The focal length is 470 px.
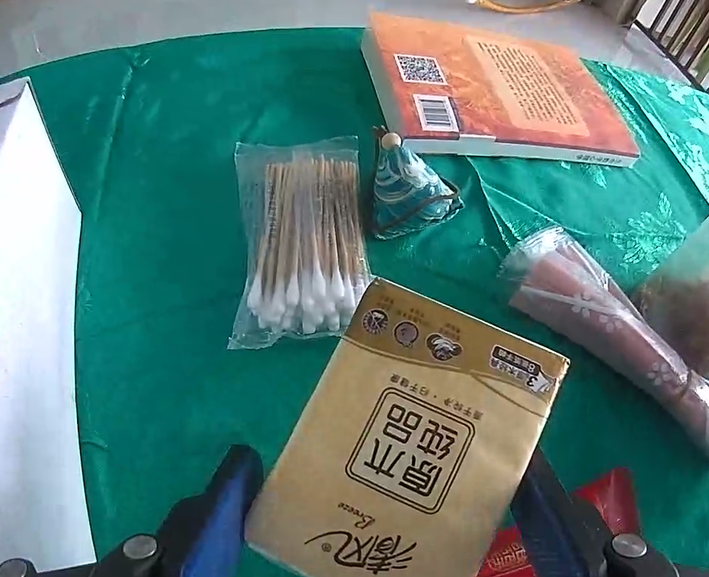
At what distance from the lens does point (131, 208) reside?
9.90 inches

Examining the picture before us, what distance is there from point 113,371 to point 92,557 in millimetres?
88

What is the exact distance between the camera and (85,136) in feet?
0.918

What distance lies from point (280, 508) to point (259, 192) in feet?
0.598

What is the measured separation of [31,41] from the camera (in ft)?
4.253

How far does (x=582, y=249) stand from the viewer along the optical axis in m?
0.256

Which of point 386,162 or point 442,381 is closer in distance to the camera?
point 442,381

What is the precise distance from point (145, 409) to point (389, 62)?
27.0cm

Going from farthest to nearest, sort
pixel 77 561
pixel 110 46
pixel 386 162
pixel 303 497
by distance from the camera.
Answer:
pixel 110 46
pixel 386 162
pixel 77 561
pixel 303 497

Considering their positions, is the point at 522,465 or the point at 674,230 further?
the point at 674,230

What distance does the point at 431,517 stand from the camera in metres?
0.090

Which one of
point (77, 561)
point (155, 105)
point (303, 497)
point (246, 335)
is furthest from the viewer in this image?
point (155, 105)

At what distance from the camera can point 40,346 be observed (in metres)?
0.160

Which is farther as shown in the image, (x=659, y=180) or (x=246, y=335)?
(x=659, y=180)

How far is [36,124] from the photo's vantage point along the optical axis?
0.586ft

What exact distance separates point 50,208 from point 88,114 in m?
0.140

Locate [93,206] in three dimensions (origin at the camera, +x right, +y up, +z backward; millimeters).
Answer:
(-157, 52, -250)

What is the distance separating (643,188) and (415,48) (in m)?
0.213

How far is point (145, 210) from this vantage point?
252 millimetres

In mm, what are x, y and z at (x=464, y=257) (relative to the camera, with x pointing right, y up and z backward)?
(62, 18, -260)

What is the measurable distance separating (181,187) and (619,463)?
0.950ft

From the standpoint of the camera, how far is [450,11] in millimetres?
1539

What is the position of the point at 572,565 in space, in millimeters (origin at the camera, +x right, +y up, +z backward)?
(37, -47, -64)
